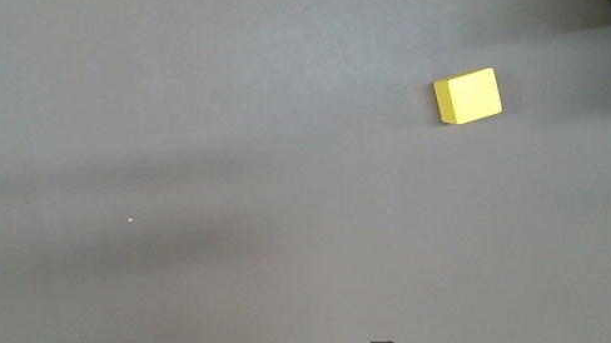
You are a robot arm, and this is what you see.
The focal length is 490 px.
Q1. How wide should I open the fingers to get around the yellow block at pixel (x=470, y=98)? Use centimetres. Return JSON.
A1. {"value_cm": 6.2}

